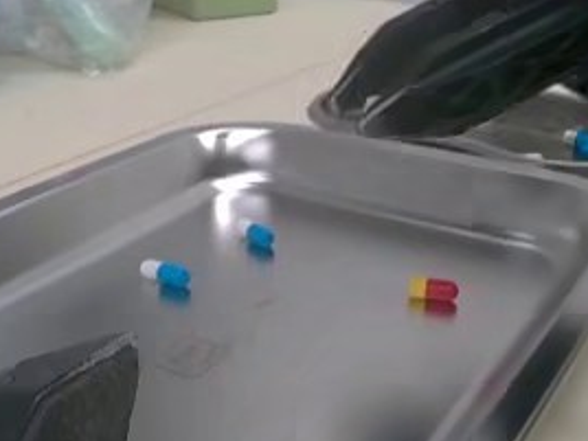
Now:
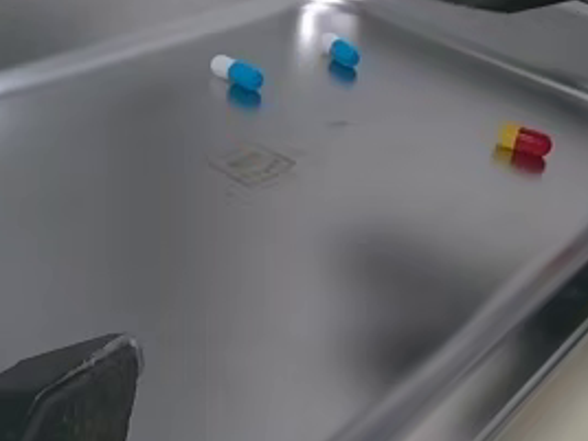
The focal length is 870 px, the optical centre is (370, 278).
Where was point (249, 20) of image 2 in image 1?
[167, 221]
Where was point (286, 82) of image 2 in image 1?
[211, 273]
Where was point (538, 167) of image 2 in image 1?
[450, 310]
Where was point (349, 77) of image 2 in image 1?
[268, 257]
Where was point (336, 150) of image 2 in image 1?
[267, 328]
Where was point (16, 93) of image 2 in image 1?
out of view
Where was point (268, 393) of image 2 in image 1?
out of view
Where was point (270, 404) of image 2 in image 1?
out of view
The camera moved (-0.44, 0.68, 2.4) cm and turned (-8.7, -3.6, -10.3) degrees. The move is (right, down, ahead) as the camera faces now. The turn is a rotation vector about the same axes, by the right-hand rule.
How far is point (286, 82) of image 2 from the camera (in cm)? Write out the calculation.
Match in image 1: (211, 273)
Lens distortion: small
With the camera's turn undone = (211, 273) rotated by (8.7, 3.6, 10.3) degrees = (280, 117)
Parallax in y = 117 − 82 = 35 px
Pixels from centre = 117 − 278 = -161 px
Depth = (focal length × move down − pixels from centre × move ahead) / parallax = (870 × 0.68 − (-161) × 2.4) / 35 = (591.6 − (-386.4)) / 35 = 978 / 35 = 27.9 cm
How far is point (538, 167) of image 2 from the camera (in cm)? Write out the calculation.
Match in image 1: (450, 310)
Lens distortion: small
With the camera's turn undone = (450, 310) rotated by (8.7, 3.6, 10.3) degrees = (511, 197)
Parallax in y = 197 − 167 = 30 px
Pixels from centre = 197 − 278 = -81 px
Depth = (focal length × move down − pixels from centre × move ahead) / parallax = (870 × 0.68 − (-81) × 2.4) / 30 = (591.6 − (-194.4)) / 30 = 786 / 30 = 26.2 cm
